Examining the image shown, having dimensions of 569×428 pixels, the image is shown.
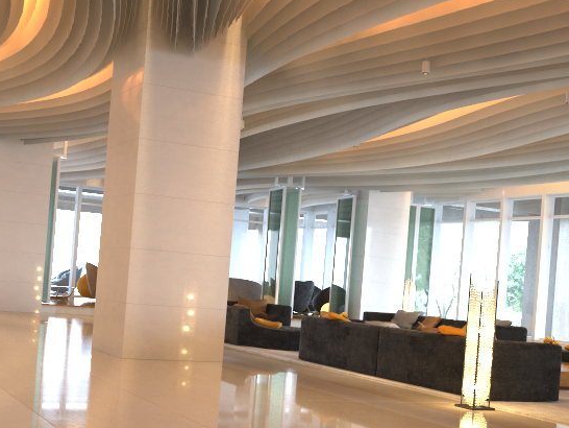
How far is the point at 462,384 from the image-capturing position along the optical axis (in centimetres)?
825

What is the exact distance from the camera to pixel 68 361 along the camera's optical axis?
9428 mm

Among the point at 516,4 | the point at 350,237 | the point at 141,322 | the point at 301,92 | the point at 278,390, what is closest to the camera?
the point at 278,390

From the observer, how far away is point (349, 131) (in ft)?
53.2

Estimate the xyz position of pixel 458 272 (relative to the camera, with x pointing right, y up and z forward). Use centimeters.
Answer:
(447, -153, 2406)

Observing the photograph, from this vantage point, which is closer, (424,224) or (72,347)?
(72,347)

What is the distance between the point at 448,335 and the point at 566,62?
339 cm

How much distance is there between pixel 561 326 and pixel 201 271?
484 inches

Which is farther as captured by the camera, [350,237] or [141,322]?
[350,237]

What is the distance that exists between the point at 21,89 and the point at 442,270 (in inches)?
540

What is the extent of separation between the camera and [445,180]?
20.6m

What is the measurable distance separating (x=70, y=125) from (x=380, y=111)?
610 centimetres

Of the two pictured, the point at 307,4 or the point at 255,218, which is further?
the point at 255,218

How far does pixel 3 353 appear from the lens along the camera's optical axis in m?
9.77

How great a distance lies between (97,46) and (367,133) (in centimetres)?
555

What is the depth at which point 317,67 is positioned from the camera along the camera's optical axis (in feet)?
39.6

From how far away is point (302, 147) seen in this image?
59.7 feet

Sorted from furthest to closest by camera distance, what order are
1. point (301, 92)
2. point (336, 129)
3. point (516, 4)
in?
point (336, 129), point (301, 92), point (516, 4)

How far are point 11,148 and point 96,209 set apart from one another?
8.72m

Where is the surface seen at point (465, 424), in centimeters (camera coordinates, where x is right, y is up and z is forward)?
(139, -161, 707)

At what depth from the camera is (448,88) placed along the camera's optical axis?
11.7 m

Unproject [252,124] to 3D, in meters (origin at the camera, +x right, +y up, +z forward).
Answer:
(-0.55, 1.50, 15.80)

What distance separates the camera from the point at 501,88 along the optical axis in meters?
11.8
